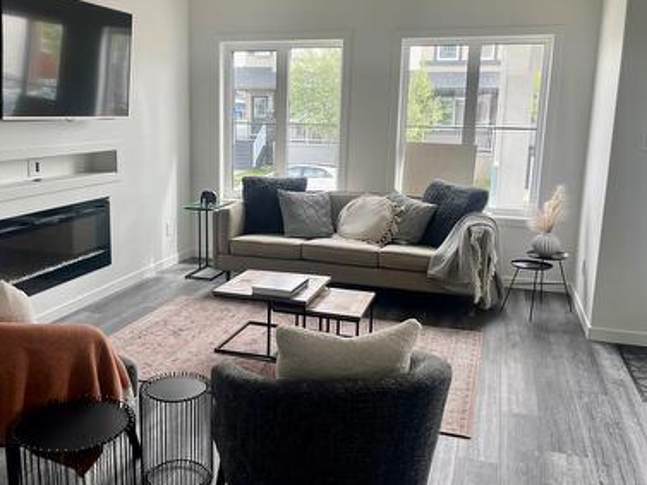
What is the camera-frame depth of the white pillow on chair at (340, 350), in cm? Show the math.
Opposite edges: (277, 352), (415, 347)
Physical span parallel to the image plane ≈ 37.5 cm
Span in the image = √((415 − 277)² + (352 − 347)²) = 138 px
Focal length ≈ 610 px
Depth = focal length × physical span ÷ span in the image = 610 × 37.5 ÷ 138 = 165.8 cm
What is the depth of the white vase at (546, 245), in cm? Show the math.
Opposite edges: (531, 245), (561, 245)
Physical span parallel to the image plane ≈ 21.4 cm
Span in the image = 561 − 531 = 30 px
Depth = focal length × physical span ÷ span in the image = 610 × 21.4 ÷ 30 = 435.1 cm
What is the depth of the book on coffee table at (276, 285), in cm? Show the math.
Opposite edges: (252, 283), (305, 286)
Physical span parallel to the image plane ≈ 30.3 cm
Span in the image = √((305 − 252)² + (286 − 283)²) = 53 px
Depth = focal length × physical span ÷ span in the image = 610 × 30.3 ÷ 53 = 348.7 cm
